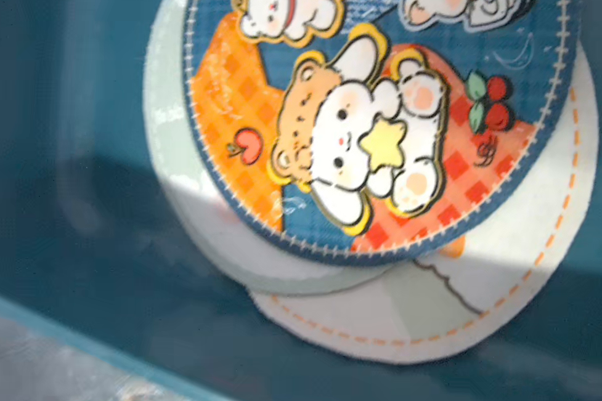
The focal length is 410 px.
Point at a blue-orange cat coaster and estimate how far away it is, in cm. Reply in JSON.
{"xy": [382, 23], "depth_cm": 17.7}
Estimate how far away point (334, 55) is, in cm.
18.5
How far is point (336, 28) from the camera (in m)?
0.18
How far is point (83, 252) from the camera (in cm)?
22.4
